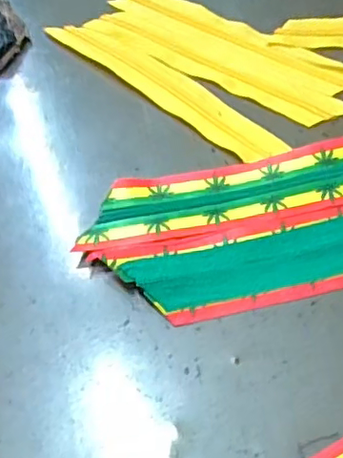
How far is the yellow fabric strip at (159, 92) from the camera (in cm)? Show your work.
Edges: (74, 26), (271, 156)
Real size ≈ 15.2 cm
Apparent size = sqrt((271 - 74)^2 + (156 - 26)^2) = 236 px
Focal length ≈ 580 px
Depth = focal length * real size / apparent size = 580 * 15.2 / 236 = 37.4 cm
